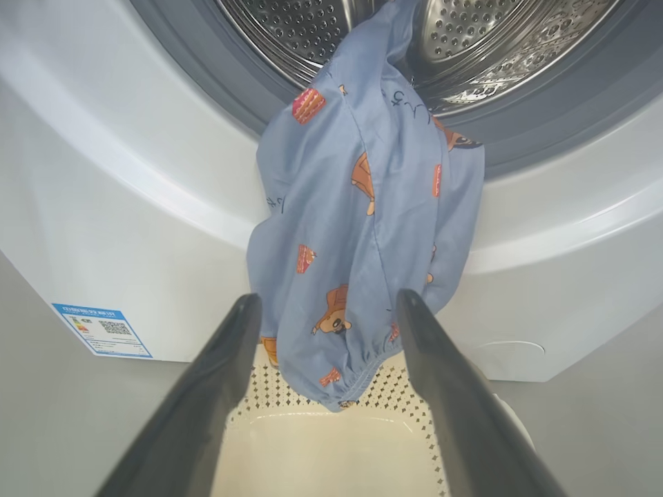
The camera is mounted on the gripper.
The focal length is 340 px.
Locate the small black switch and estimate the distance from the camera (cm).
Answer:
small black switch not visible
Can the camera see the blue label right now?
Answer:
yes
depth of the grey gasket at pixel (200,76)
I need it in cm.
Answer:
17.1 centimetres
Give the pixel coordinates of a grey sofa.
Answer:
no grey sofa in view
